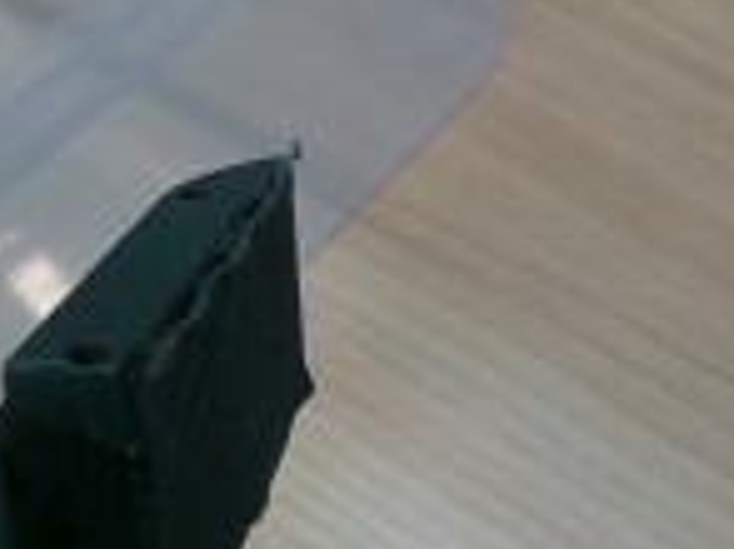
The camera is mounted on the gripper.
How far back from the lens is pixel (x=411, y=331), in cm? Looks like 24.7cm.
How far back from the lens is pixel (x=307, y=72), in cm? Looks like 29.0cm.
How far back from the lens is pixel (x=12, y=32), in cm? Looks like 31.2cm.
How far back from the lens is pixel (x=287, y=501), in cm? Looks like 23.0cm.
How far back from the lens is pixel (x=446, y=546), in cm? Looks like 22.1cm.
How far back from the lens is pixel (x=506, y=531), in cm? Looks like 22.1cm.
